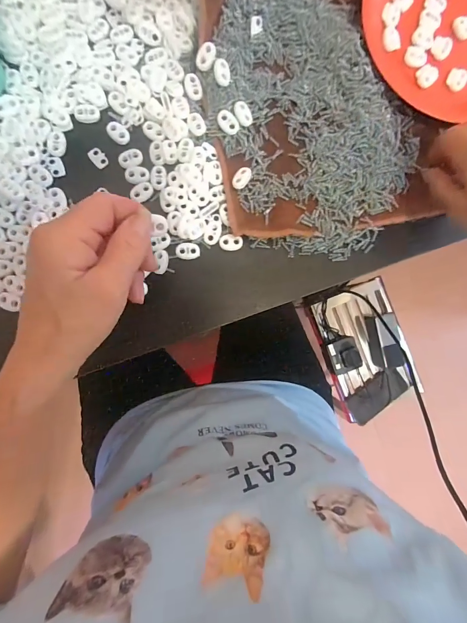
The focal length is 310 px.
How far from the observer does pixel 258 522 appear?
0.206 m

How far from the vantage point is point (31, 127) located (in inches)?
10.86

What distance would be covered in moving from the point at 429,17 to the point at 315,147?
0.188m

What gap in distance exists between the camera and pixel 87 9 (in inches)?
11.25

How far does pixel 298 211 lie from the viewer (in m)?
0.305

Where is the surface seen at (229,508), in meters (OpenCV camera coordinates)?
(-0.003, 0.141, 0.221)

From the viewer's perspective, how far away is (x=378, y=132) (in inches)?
12.05

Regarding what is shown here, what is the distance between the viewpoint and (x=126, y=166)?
288mm

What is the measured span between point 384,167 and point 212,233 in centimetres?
18.8

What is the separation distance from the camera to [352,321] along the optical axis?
77.2cm

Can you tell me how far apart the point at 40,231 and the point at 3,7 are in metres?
0.260

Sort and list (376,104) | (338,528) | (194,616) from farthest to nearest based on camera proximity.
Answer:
(376,104) → (338,528) → (194,616)

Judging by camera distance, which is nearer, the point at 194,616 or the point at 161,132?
the point at 194,616

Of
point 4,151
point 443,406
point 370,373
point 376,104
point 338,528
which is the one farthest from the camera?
point 443,406

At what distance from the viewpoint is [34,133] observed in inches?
10.91

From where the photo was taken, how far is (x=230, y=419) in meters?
0.353

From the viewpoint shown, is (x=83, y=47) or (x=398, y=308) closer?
(x=83, y=47)

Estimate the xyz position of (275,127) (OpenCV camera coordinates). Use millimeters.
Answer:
(41, -182, 304)

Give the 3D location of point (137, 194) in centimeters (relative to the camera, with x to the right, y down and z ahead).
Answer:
(-9.0, -11.0, 29.0)

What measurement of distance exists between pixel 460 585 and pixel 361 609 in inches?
2.24

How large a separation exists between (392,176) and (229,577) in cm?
36.1

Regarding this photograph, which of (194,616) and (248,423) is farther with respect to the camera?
(248,423)

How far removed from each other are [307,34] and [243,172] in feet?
0.511
